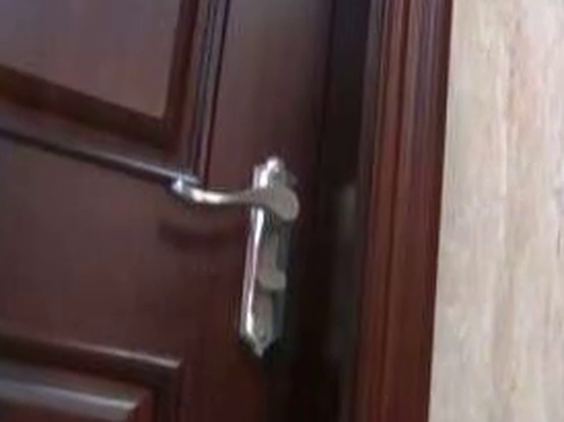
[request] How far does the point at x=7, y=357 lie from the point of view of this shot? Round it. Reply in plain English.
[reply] Maybe 22 in.
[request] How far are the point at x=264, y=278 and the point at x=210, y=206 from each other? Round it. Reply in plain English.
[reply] Roughly 3 in.
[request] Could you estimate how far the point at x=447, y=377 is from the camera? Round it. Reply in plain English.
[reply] 23 in or so.
